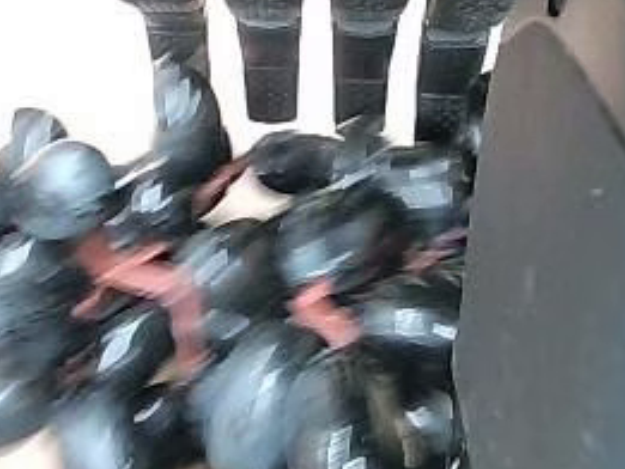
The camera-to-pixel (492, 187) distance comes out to 3in.
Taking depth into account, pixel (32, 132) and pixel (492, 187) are 4in apart.
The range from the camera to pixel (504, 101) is 3in.
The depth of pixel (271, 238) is 5in.
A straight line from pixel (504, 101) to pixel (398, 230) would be 2in long.
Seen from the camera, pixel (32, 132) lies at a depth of 6in.
